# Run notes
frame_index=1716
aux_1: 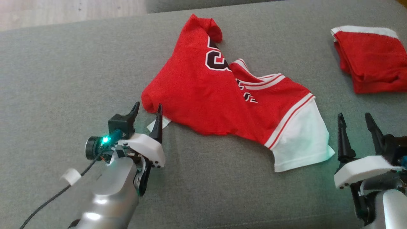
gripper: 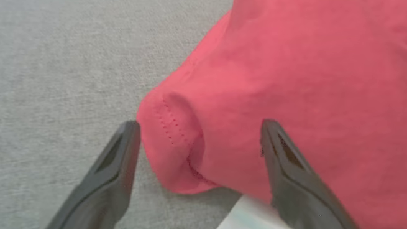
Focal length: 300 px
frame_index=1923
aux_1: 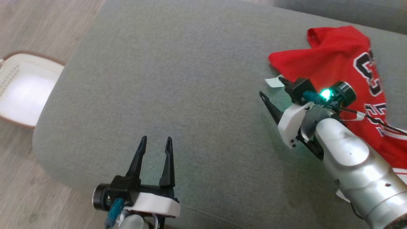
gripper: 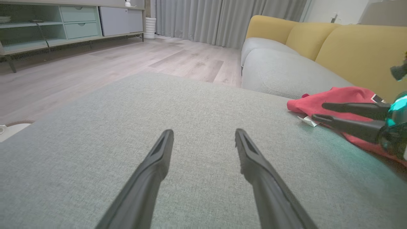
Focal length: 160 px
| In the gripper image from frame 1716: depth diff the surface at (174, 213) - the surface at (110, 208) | 0.05 meters |
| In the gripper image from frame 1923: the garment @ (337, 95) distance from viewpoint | 0.28 meters |
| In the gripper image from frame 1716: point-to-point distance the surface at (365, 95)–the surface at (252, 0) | 0.07 meters |
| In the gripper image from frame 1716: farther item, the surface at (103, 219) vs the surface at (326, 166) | The surface at (326, 166) |
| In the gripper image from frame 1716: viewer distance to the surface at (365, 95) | 0.12 meters |
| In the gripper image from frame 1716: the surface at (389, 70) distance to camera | 0.13 meters |
